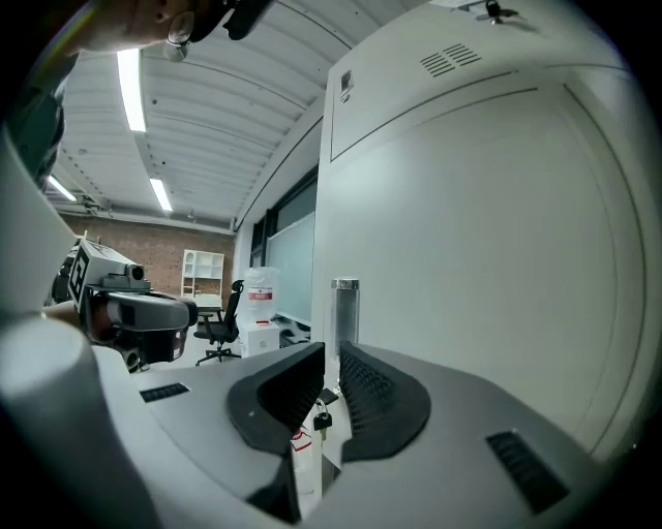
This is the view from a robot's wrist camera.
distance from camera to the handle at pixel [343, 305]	167 mm.
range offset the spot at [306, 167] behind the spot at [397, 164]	1599 mm.
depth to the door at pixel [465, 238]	87 mm.
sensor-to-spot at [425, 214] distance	109 mm.
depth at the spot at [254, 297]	1186 mm.
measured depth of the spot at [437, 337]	95 mm.
